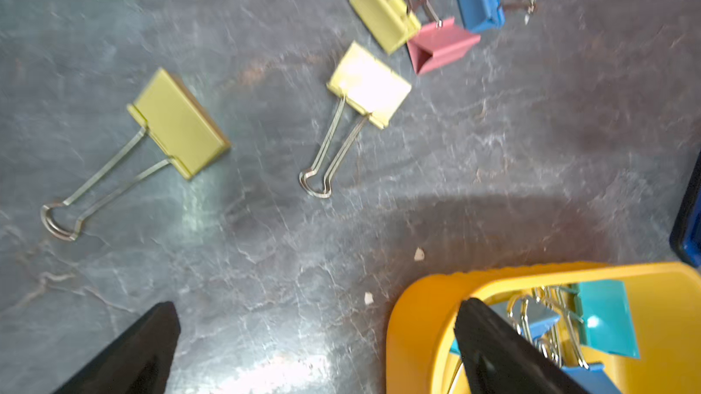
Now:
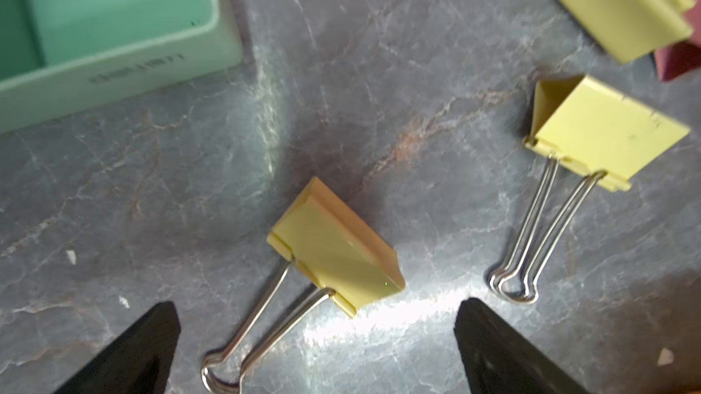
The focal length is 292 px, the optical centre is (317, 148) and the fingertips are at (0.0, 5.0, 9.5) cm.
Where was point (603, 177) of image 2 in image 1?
[371, 113]
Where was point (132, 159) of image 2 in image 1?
[26, 33]
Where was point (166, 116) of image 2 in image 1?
[66, 11]
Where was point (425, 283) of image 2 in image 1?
[253, 173]
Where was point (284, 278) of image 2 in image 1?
[136, 145]
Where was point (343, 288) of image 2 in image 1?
[183, 153]
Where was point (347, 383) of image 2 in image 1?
[176, 243]
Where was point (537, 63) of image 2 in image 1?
[342, 45]
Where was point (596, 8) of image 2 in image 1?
[371, 17]
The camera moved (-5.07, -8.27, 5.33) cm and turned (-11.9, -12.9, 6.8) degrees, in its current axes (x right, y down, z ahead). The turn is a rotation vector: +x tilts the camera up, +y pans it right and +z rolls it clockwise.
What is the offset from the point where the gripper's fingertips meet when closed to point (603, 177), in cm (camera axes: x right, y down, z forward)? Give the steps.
In image 1: (371, 113)
Lens distortion: small
Corrected for the turn = (371, 113) rotated by (11.9, 12.9, -6.8) degrees = (439, 33)
Shift in x = 439 - 603 = -164 px
Pixels from centre = 439 - 317 = 122 px
Depth = (focal length × move right - pixels from centre × move ahead) / shift = (292 × (-5.07) - 122 × 5.33) / (-164) = (-1480.44 - 650.26) / (-164) = -2130.7 / (-164) = 13.0 cm
Right of the camera = (x - centre x) × depth / focal length = (603 - 317) × 13.0 / 292 = 12.7 cm
Down from the camera = (y - centre y) × depth / focal length = (177 - 148) × 13.0 / 292 = 1.3 cm
Offset = (right, down, depth) - fingertips = (12.7, 1.3, 13.0) - (0.0, 5.0, 9.5) = (12.7, -3.7, 3.5) cm
Between the fingers? no
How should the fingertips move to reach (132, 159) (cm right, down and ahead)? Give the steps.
In image 1: (26, 33)
Lens distortion: small
Corrected for the turn = (26, 33) rotated by (11.9, 12.9, -6.8) degrees = (104, 15)
Shift in y = 15 - 159 = -144 px
Pixels from centre = 15 - 148 = -133 px
Depth = (focal length × move down - pixels from centre × move ahead) / shift = (292 × (-8.27) - (-133) × 5.33) / (-144) = (-2414.84 - (-708.89)) / (-144) = -1705.95 / (-144) = 11.8 cm
Right of the camera = (x - centre x) × depth / focal length = (132 - 317) × 11.8 / 292 = -7.5 cm
Down from the camera = (y - centre y) × depth / focal length = (159 - 148) × 11.8 / 292 = 0.4 cm
Offset = (right, down, depth) - fingertips = (-7.5, 0.4, 11.8) - (0.0, 5.0, 9.5) = (-7.5, -4.6, 2.3) cm
Between the fingers? no
